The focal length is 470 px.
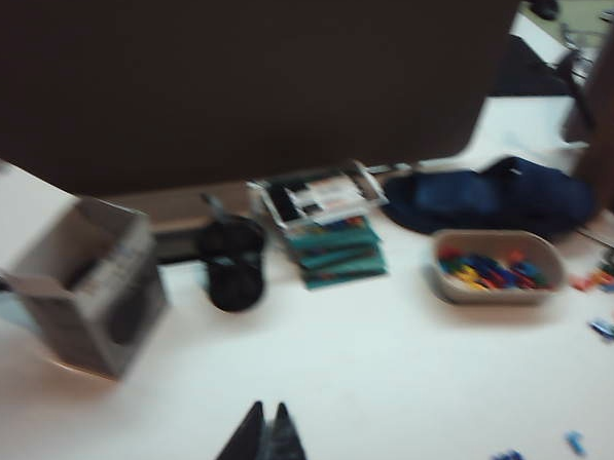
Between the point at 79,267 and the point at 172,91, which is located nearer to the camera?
the point at 79,267

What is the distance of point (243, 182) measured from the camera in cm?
76.6

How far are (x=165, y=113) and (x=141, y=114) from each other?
3.1cm

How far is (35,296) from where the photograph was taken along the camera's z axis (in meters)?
0.453

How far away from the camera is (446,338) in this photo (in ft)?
2.048

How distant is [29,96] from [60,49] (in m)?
0.078

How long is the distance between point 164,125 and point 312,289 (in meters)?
0.312

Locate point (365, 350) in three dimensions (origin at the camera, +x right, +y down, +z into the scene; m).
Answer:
(0.076, 0.157, 0.606)

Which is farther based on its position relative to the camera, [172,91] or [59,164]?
[59,164]

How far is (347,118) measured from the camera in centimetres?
73.1

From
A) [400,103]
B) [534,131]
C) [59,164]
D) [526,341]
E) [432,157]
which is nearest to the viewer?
[526,341]

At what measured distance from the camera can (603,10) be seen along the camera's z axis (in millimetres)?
1482

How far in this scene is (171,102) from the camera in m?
0.638

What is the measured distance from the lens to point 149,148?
683 millimetres

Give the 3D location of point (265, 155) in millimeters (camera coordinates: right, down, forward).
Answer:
(-65, -119, 745)

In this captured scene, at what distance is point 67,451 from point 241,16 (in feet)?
1.756

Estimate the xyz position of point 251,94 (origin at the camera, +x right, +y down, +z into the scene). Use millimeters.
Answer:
(-78, -190, 659)

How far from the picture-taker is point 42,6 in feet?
1.697

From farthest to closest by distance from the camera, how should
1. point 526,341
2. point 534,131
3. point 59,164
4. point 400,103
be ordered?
point 534,131 > point 400,103 > point 59,164 > point 526,341

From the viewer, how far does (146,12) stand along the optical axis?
549 millimetres

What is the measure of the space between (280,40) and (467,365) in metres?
0.485

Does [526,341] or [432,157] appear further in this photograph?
[432,157]

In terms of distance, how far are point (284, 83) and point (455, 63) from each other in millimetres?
263
